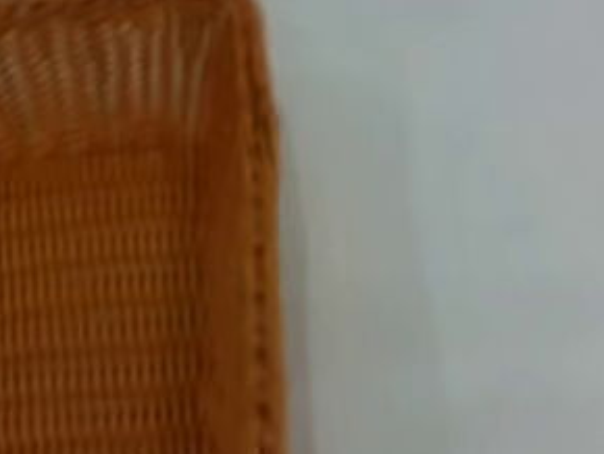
From where the picture was taken, the surface at x=380, y=450 is about 53.5 centimeters away.
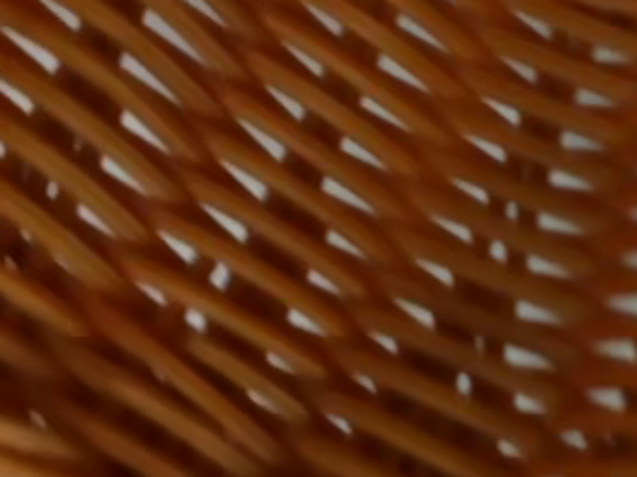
From where the picture was taken, the surface at x=611, y=240 is about 17.9 centimeters away.
